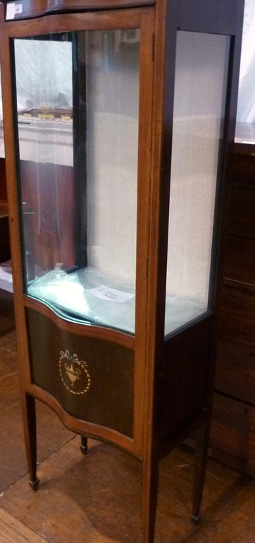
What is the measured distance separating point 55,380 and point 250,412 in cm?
58

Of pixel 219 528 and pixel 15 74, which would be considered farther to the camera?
pixel 219 528

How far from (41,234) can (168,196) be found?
0.55 metres

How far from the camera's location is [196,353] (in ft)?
4.05

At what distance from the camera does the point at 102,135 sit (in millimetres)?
1354

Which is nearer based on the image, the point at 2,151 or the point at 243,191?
the point at 243,191

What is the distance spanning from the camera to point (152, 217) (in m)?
0.97

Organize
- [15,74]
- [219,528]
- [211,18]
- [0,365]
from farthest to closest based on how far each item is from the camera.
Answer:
[0,365] > [219,528] > [15,74] > [211,18]

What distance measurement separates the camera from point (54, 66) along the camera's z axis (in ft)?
4.34

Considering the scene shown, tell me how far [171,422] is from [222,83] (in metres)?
0.74

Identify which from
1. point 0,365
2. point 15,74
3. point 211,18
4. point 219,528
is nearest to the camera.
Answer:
point 211,18

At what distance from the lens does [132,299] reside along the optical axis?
1.24 meters

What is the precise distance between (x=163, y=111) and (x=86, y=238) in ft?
2.16

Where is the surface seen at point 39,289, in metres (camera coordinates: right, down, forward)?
(-0.22, 0.05, 1.35)

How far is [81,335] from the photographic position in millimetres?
1177

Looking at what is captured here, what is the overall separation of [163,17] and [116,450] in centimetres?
135

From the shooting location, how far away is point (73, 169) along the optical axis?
144 cm

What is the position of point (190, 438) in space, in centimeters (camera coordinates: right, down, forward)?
(20, 53, 169)

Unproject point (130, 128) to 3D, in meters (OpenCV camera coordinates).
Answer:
(0.01, -0.33, 1.21)

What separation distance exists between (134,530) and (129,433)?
411 millimetres

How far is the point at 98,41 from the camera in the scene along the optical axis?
4.06 feet

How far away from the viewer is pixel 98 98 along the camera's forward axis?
135 cm

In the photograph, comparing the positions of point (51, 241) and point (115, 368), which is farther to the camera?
point (51, 241)
